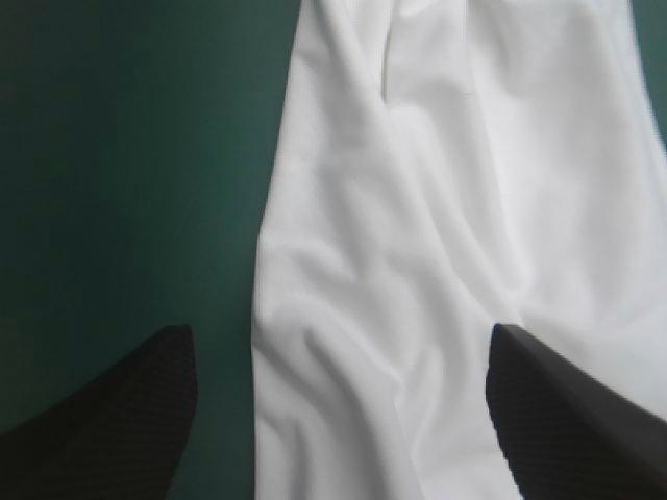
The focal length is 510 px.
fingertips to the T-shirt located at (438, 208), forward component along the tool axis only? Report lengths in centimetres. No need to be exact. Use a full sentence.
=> The forward distance from the fingertips along the gripper's pointing direction to the T-shirt located at (438, 208) is 12 centimetres.
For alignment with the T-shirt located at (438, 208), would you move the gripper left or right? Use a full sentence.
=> In this image, the T-shirt located at (438, 208) sits on the gripper's right.
